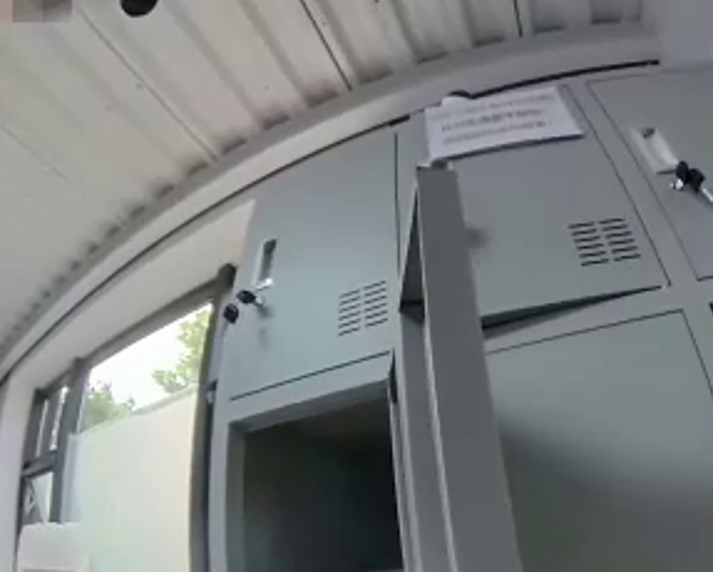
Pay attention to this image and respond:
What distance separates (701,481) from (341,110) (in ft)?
5.57

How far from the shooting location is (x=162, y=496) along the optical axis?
64.35 inches

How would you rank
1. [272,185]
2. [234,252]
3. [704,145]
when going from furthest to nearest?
[234,252] → [272,185] → [704,145]

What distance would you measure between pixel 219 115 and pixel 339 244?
5.080 feet

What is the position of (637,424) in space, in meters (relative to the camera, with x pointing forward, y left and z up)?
(0.242, -0.234, -0.108)

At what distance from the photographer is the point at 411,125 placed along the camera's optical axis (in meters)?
0.64

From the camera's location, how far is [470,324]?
12.1 cm

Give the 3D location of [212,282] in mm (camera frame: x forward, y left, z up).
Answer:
(2176, 780, 39)

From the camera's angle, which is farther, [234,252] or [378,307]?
[234,252]

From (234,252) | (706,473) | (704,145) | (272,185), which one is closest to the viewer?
(706,473)

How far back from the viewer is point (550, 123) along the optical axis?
509mm

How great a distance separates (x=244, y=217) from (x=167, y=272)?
596mm

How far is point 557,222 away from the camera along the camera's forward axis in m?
0.40

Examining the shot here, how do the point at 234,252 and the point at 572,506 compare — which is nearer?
the point at 572,506

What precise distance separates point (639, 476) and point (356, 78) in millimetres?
1780

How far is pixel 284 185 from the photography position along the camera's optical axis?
2.504 feet

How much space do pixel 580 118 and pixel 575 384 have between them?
0.42m

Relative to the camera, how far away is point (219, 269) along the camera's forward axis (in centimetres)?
210.2

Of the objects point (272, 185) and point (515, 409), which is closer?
point (515, 409)

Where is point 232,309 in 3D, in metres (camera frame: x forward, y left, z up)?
(0.612, 0.191, -0.031)

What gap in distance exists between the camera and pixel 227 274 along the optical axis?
2054 millimetres

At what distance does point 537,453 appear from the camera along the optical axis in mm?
276

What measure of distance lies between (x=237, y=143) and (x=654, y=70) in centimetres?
176.7
